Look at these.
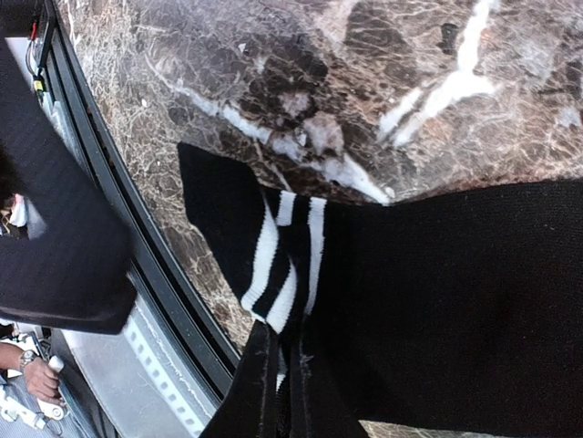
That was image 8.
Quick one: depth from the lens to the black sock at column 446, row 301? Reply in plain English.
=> Maybe 7.2 centimeters.
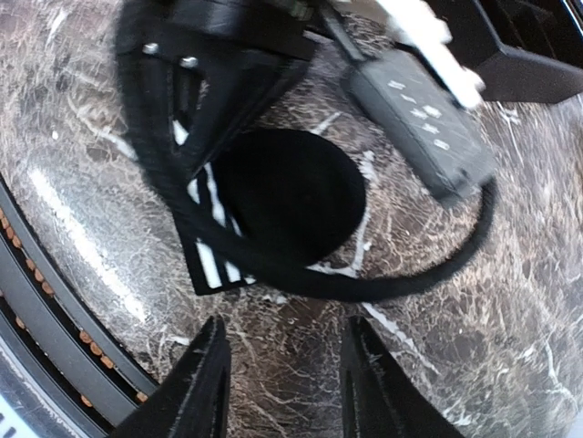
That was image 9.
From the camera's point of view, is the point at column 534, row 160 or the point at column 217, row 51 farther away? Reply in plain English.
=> The point at column 534, row 160 is further.
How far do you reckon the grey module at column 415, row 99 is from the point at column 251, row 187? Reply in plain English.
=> Best guess: 10.1 centimeters.
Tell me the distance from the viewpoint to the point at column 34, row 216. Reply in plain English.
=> Somewhere near 13.3 centimeters.
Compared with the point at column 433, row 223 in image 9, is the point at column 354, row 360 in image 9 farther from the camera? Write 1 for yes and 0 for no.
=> 0
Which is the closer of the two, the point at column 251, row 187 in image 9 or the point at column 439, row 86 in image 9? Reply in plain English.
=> Closer: the point at column 439, row 86 in image 9
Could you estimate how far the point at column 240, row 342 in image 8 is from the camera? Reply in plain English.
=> Approximately 13.3 centimeters.
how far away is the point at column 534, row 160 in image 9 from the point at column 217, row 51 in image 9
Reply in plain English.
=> Around 29.9 centimeters.
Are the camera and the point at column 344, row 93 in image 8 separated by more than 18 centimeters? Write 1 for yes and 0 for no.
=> 0
